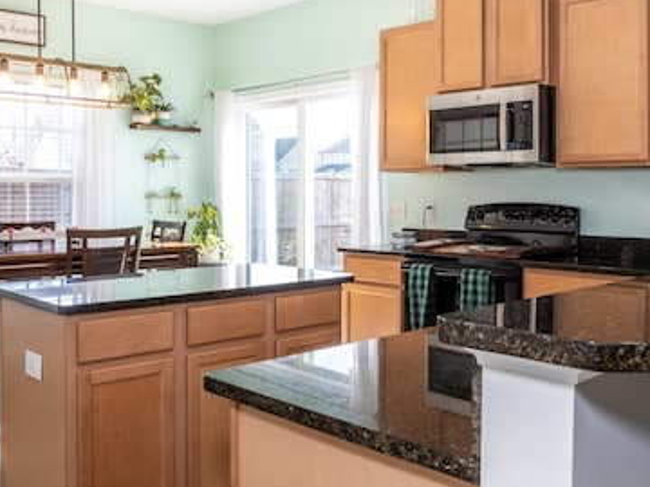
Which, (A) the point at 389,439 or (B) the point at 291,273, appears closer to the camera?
(A) the point at 389,439

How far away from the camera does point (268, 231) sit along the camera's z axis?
5961 millimetres

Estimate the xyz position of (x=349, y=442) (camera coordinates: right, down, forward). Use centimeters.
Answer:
(4, 30, 110)

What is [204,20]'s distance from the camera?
6081 millimetres

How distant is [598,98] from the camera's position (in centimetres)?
350

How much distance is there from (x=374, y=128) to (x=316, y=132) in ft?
2.60

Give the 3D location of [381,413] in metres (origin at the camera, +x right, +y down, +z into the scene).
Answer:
(0.09, 0.26, 1.10)

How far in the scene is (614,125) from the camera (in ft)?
11.3

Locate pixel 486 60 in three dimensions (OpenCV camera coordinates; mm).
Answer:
(860, -979, 3813)

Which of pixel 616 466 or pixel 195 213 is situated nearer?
pixel 616 466

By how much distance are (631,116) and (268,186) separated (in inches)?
126

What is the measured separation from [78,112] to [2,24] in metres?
0.81

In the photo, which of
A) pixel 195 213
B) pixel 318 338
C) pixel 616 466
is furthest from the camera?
pixel 195 213

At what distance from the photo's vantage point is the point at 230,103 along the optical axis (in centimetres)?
602

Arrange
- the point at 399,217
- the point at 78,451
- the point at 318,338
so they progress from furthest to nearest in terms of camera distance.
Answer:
the point at 399,217 → the point at 318,338 → the point at 78,451

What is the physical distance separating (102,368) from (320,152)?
136 inches

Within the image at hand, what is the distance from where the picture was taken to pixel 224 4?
5550 mm

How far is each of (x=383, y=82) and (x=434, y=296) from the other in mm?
1423

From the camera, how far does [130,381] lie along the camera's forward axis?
92.8 inches

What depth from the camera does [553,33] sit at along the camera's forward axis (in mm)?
3630

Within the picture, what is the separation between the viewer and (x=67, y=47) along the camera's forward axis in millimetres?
5369

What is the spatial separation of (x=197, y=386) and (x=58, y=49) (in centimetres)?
379

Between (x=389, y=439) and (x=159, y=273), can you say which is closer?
(x=389, y=439)
